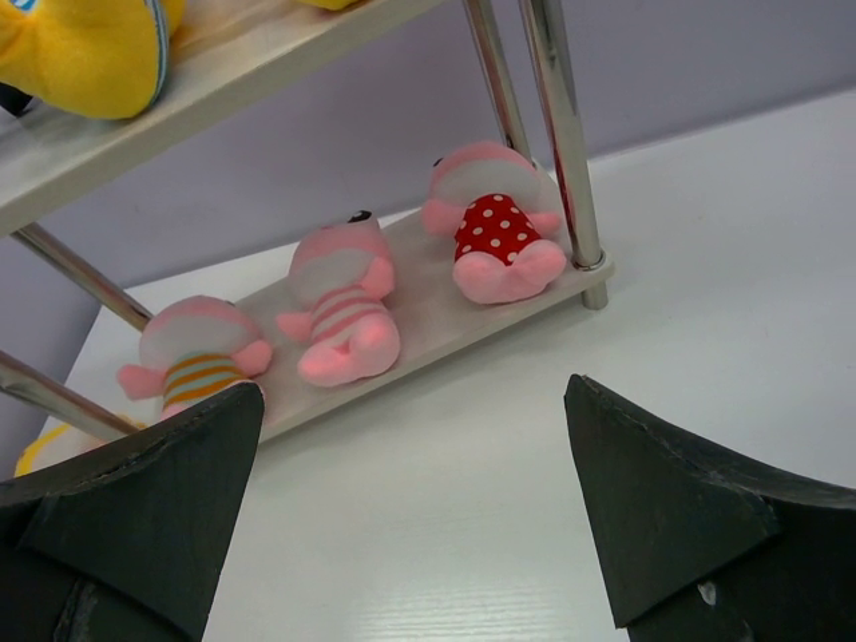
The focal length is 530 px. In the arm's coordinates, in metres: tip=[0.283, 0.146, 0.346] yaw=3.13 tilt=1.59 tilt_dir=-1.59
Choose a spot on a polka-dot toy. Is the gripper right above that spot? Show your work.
Polka-dot toy: pixel (495, 228)
Spot straight below the gripper: (594, 625)
Gap right in the image ≈ -0.004 m
Gap up in the image ≈ 0.280 m
Image right, in the arm's axes = (cos(yaw), sin(yaw)) = (cos(3.13), sin(3.13)) = (-1.000, 0.012)
Image up, in the arm's axes = (-sin(yaw), cos(yaw)) = (-0.012, -1.000)
Move = gap right * image right + gap up * image up = -0.004 * (-1.000, 0.012) + 0.280 * (-0.012, -1.000) = (0.001, -0.280) m
Goal = tip + move = (0.283, 0.146) + (0.001, -0.280) = (0.284, -0.134) m
Length of the move = sqrt(0.001^2 + (-0.280)^2) = 0.280 m
Lined up (within 0.02 m)? 0.280 >= 0.02, so no
